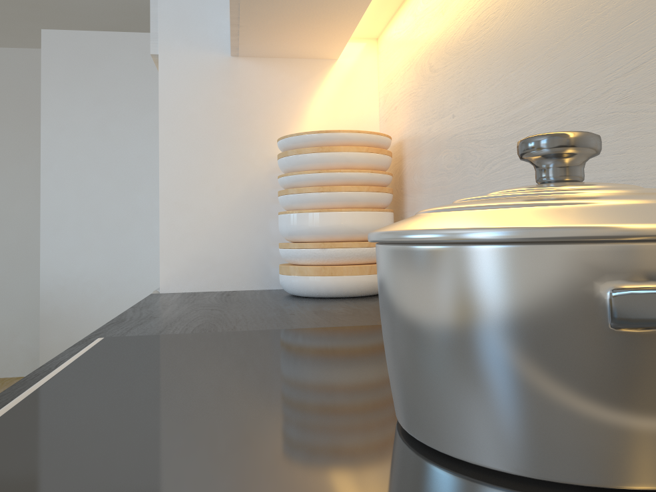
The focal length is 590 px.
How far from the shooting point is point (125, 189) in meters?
3.66

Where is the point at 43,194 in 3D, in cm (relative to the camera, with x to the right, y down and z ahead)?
(-173, -31, 359)

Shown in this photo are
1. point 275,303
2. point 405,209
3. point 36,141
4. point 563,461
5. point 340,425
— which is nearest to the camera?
point 563,461

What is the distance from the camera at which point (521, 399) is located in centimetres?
30

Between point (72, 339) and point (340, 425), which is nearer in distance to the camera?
point (340, 425)

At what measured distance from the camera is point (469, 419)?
1.05 feet

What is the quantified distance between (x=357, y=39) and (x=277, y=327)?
96 centimetres

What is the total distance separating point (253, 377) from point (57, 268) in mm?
3440

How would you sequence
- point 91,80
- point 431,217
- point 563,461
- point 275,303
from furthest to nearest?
point 91,80 > point 275,303 > point 431,217 > point 563,461

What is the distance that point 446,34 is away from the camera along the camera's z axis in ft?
3.44

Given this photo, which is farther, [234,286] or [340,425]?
[234,286]

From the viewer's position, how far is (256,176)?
150 centimetres

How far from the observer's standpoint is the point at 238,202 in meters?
1.50

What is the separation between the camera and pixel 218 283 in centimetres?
149

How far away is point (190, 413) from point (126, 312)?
71 cm

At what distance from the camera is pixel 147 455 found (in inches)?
14.1

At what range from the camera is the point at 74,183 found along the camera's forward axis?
3613 millimetres

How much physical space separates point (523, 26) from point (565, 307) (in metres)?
0.60

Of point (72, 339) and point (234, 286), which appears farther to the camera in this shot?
point (72, 339)

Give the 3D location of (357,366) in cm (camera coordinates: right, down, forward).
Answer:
(3, 12, 58)

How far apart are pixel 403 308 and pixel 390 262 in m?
0.03

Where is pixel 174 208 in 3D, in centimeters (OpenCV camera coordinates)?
(-38, -9, 147)

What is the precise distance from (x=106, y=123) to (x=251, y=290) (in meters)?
2.60
